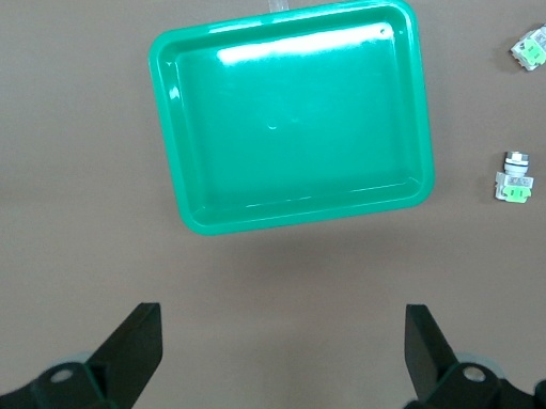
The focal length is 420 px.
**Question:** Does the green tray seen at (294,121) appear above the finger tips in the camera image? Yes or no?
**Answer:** Yes.

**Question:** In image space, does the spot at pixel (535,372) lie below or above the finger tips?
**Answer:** Below.

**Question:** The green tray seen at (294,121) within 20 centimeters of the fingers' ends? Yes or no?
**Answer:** No.

